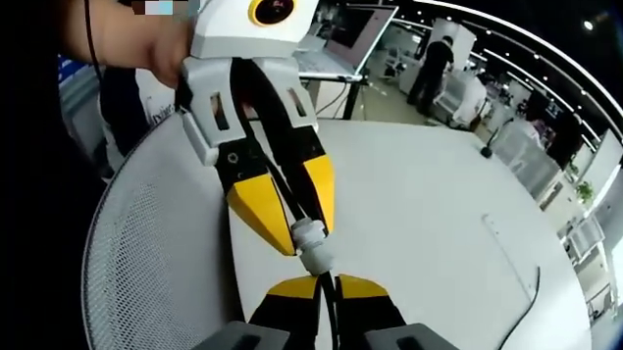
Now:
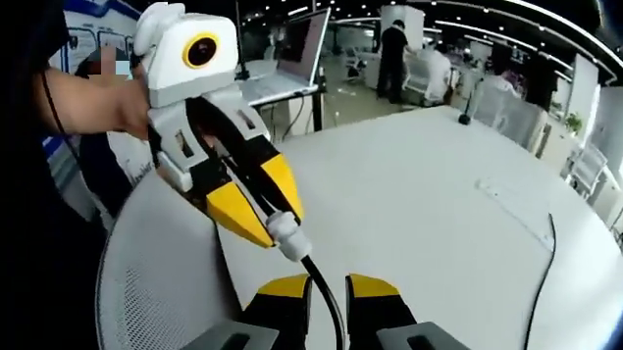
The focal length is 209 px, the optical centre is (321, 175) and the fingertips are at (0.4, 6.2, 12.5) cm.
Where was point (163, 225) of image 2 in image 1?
[173, 176]
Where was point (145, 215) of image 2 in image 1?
[157, 162]
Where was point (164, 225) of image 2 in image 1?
[174, 177]
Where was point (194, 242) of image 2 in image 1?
[201, 202]
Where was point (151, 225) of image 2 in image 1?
[161, 175]
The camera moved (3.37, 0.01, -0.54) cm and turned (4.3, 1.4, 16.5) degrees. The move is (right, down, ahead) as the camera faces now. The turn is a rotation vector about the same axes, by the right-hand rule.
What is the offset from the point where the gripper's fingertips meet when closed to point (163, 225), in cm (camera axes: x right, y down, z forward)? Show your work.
Match in image 1: (173, 176)
Lens distortion: too large to triangulate
Estimated depth ≈ 23.4 cm
Right of the camera ≈ -23.1 cm
Down from the camera ≈ 7.3 cm
From the fingertips = (right, down, depth) - fingertips = (-23.1, 7.3, 23.4) - (0.4, 6.2, 12.5) = (-23.5, 1.1, 10.9) cm
Would closing now pinch that exact spot? no
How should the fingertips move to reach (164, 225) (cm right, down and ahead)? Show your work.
Match in image 1: (174, 177)
Lens distortion: too large to triangulate
Estimated depth ≈ 23.5 cm
Right of the camera ≈ -23.0 cm
Down from the camera ≈ 7.4 cm
From the fingertips = (right, down, depth) - fingertips = (-23.0, 7.4, 23.5) - (0.4, 6.2, 12.5) = (-23.4, 1.2, 11.0) cm
Would closing now pinch that exact spot? no
